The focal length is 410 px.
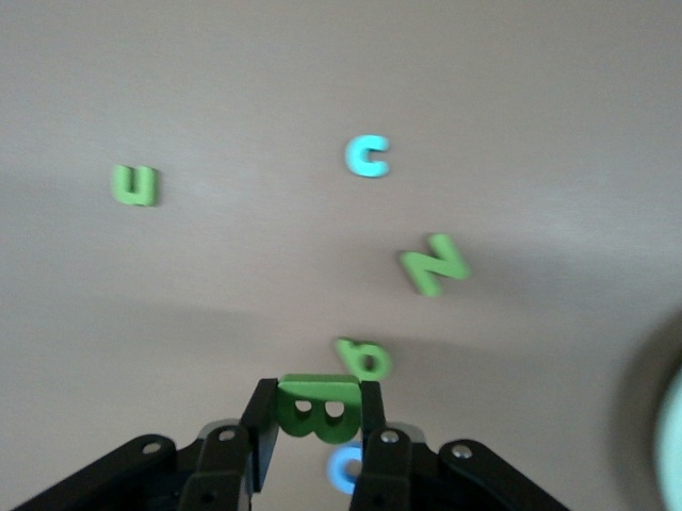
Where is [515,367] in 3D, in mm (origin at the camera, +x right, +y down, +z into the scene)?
(110, 69, 265)

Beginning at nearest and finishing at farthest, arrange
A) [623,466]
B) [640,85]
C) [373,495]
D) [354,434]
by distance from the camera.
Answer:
[373,495], [354,434], [640,85], [623,466]

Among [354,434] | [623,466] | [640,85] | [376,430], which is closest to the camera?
[376,430]

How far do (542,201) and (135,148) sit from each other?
0.256 metres

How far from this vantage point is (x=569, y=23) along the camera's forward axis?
244 millimetres

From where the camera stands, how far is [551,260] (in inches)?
10.15

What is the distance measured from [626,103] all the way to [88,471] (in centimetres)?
31.3

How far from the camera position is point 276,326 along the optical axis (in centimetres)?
26.6

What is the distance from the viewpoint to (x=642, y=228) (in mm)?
255

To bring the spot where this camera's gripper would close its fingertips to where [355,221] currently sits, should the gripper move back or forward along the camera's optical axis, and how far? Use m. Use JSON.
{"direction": "forward", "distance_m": 0.094}

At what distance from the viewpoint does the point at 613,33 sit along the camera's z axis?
0.803ft

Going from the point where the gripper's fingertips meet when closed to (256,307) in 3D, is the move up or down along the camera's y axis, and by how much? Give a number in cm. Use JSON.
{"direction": "up", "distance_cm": 3.2}

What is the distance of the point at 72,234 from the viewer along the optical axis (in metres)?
0.263

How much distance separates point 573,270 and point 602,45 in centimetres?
13.7

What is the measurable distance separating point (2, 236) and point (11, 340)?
0.224 ft

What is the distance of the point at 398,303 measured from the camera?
0.862 ft

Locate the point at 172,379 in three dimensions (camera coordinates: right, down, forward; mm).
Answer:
(-113, 79, 271)

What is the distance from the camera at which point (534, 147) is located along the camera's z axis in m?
0.252

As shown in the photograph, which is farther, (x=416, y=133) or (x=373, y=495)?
(x=416, y=133)

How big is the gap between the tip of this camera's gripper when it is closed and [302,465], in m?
0.135

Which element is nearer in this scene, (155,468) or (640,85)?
(155,468)

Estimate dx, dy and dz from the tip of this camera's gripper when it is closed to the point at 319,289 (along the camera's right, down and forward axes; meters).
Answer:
(-0.006, -0.044, 0.099)

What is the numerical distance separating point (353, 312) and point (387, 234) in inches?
2.12

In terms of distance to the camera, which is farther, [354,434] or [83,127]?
[83,127]

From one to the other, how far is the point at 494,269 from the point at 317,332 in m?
0.119

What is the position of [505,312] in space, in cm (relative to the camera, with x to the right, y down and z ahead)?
(10.2, 3.3, 26.2)

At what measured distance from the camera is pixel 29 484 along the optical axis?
27.9 centimetres
